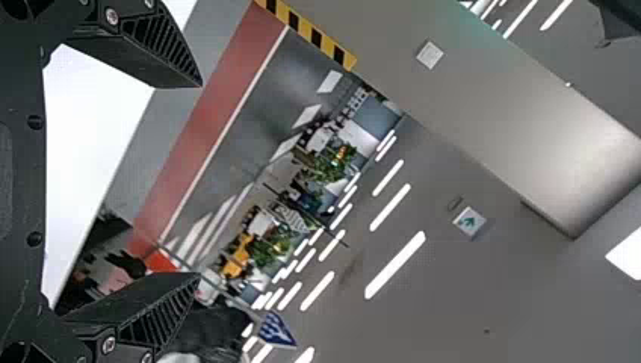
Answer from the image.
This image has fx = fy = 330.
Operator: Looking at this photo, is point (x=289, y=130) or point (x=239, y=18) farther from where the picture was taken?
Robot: point (x=289, y=130)
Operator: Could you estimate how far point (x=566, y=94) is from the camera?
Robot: approximately 1.98 m
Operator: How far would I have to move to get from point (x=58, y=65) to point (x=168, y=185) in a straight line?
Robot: approximately 3.15 m
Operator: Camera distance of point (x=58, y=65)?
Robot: approximately 0.36 m
